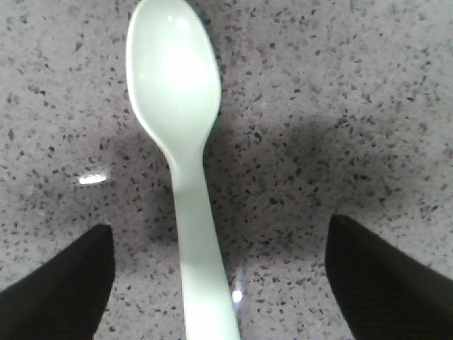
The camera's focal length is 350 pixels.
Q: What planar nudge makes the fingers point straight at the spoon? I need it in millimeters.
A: left 17 mm, then up 53 mm
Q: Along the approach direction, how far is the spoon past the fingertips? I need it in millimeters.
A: around 31 mm
